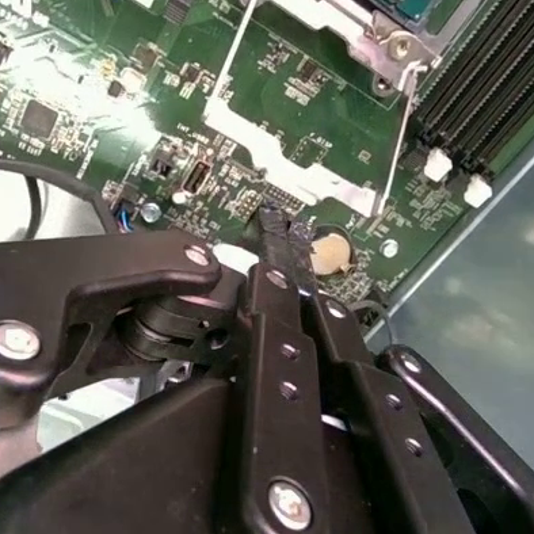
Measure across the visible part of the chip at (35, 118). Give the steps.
Physical size ≈ 1.2 cm
Opposite edges: (23, 112), (53, 127)
Apparent size = √((53 - 23)² + (127 - 112)²) = 34 px
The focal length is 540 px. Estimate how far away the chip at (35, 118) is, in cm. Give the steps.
Depth = focal length · physical size / apparent size = 540 · 1.2 / 34 = 19.1 cm
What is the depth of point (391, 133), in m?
0.201
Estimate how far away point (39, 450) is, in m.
0.072
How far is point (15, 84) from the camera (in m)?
0.186
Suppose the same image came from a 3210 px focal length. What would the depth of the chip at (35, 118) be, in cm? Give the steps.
Depth = focal length · physical size / apparent size = 3210 · 1.2 / 34 = 113.3 cm
